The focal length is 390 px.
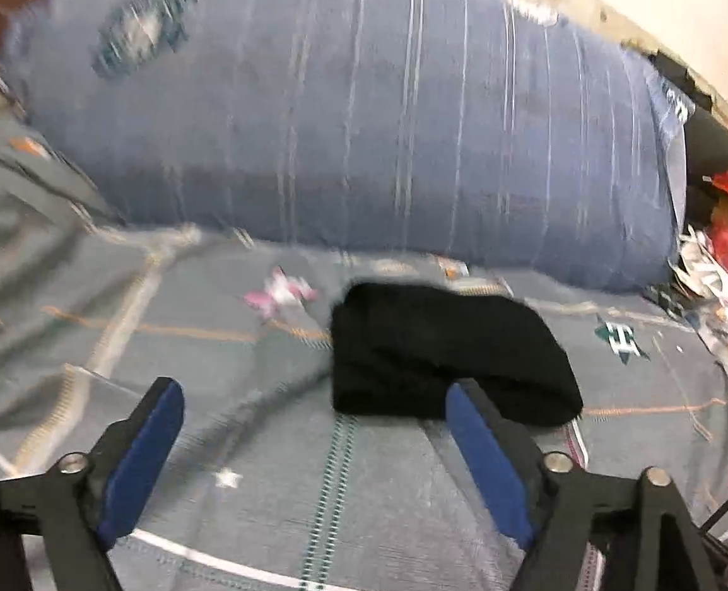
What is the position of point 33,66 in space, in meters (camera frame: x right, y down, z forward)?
(-0.495, -0.350, 0.348)

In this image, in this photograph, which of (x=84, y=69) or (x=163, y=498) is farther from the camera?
(x=84, y=69)

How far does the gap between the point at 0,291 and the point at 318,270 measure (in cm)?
35.9

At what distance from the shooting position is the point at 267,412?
0.850ft

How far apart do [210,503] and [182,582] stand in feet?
0.194

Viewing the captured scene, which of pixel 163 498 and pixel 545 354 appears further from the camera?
pixel 545 354

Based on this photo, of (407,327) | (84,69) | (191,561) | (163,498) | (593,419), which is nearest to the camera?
(191,561)

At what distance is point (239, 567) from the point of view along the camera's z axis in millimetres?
183

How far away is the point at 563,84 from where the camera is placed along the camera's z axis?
495mm

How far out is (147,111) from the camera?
1.359 ft

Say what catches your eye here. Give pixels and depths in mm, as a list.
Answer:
- large blue checked pillow (350,105): 462 mm
- grey patterned bedsheet (254,483): 228 mm

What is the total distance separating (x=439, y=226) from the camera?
0.538m

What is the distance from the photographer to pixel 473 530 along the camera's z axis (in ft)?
0.747

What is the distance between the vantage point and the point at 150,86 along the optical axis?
0.404 meters

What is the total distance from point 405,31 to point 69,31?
1.644 ft

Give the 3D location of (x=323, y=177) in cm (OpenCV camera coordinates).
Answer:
(-5.0, -15.3, 48.7)

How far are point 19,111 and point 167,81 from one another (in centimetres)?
27.1

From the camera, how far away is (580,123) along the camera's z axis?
516 mm
